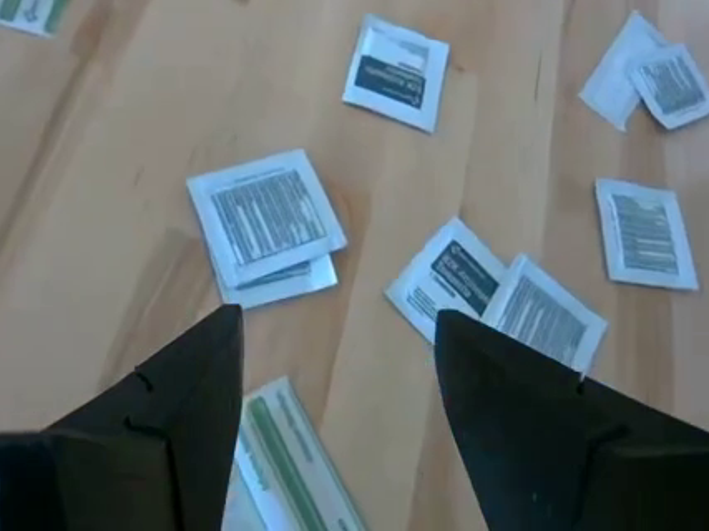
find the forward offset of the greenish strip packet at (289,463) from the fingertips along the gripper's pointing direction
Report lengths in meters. 0.067 meters in the pointing direction.
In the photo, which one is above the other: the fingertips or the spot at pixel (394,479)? In the photo, the fingertips are above the spot at pixel (394,479).
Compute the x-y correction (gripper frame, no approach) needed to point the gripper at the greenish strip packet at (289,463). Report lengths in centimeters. Move the gripper 1.3 centimeters to the left and 9.7 centimeters down.
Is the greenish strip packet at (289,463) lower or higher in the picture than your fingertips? The greenish strip packet at (289,463) is lower in the picture.
